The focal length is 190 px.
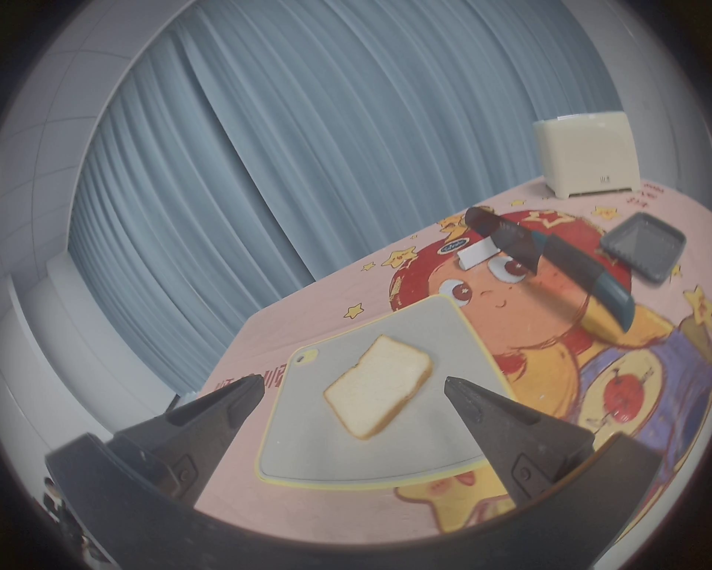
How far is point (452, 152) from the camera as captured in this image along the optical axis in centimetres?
77.5

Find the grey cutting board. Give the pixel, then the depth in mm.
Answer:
(312, 438), 159 mm

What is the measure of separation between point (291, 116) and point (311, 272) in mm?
809

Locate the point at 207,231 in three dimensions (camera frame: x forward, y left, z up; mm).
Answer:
(943, 879, 317)

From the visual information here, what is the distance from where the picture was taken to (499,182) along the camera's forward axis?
2.738 ft

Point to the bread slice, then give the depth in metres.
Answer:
(378, 383), 0.174 metres

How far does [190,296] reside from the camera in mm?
1163

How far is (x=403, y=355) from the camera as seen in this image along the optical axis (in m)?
0.19

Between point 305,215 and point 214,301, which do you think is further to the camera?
point 214,301

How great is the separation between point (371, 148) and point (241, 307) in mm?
1241

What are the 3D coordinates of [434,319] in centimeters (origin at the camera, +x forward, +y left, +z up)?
(21.6, -9.2, -4.1)

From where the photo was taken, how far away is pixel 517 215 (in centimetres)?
30.0

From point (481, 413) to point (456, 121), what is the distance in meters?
1.11

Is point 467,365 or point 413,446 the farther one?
point 467,365

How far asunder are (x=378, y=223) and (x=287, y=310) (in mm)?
662

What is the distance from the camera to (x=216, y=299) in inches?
46.59

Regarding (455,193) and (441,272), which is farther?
(455,193)

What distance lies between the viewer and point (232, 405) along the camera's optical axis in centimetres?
6.5

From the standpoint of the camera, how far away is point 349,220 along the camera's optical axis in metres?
0.97
